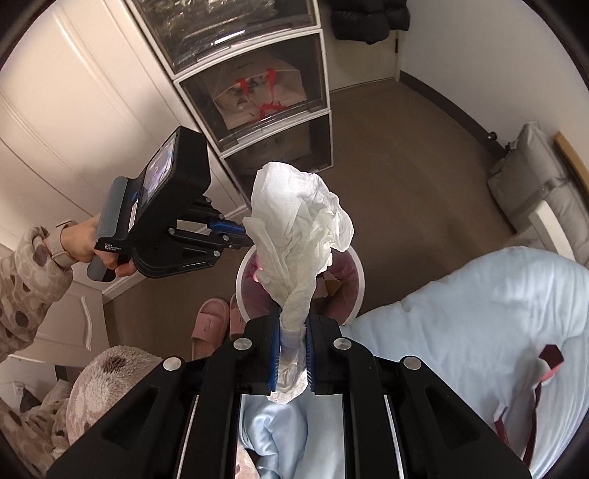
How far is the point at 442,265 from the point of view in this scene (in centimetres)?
67.7

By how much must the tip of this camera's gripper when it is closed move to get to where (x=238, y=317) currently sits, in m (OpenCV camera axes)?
(-0.150, 0.166, 0.496)

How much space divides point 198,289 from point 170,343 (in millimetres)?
233

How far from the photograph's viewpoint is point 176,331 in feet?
2.295

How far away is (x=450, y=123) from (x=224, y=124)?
3.817ft

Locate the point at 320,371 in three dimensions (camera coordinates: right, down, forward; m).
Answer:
(0.010, 0.042, 0.068)

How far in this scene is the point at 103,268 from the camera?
0.565ft

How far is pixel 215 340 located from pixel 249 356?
63.7 centimetres

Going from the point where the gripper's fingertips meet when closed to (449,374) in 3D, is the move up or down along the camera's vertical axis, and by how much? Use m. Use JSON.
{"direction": "down", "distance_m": 0.102}

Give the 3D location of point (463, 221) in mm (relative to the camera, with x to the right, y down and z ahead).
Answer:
(681, -99, 706)

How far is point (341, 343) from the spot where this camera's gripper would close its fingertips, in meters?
0.054

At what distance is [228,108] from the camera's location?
0.557m

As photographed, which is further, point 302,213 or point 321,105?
point 321,105

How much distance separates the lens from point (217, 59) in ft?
1.197

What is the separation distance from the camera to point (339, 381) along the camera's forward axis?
6.5cm

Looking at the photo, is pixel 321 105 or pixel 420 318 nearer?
pixel 420 318

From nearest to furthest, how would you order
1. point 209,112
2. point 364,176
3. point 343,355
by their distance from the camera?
point 343,355, point 209,112, point 364,176

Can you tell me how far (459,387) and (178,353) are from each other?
796 mm

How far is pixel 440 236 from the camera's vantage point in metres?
0.714

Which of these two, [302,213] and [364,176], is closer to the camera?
[302,213]

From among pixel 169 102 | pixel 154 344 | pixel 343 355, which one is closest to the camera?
pixel 343 355

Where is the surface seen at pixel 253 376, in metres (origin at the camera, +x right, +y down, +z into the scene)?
(-0.012, 0.043, 0.067)

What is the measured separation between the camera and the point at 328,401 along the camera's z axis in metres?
0.189

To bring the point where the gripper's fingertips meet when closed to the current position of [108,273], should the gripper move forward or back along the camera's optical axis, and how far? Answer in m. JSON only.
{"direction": "forward", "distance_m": 0.048}

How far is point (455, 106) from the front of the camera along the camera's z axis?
820mm

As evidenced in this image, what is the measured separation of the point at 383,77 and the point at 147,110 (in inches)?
54.33

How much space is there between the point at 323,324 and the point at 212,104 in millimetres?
643
